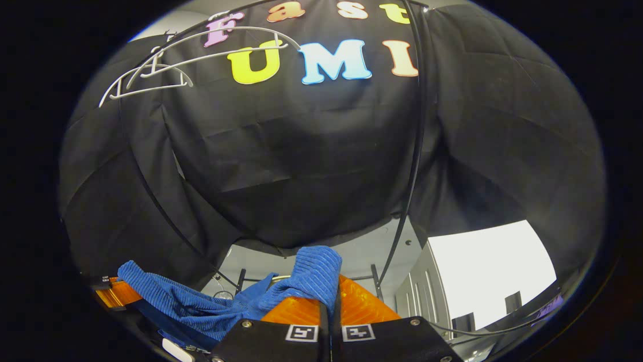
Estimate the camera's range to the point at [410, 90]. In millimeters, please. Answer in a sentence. Measured from the camera, the point at [410, 90] is 778 mm away.
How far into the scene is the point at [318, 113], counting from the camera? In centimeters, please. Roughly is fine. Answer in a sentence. The camera sees the point at [318, 113] at a depth of 83 cm.
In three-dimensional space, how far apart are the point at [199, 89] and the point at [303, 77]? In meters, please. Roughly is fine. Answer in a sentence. The real-world distance between the point at [199, 89] and the point at [303, 77] is approximately 0.56 m.
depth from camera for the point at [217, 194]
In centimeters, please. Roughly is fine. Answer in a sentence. The camera is separated from the point at [217, 194] by 98 cm.
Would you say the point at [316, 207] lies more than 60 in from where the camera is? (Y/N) N.
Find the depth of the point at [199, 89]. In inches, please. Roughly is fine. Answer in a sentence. The distance from the camera to the point at [199, 89] is 27 in.
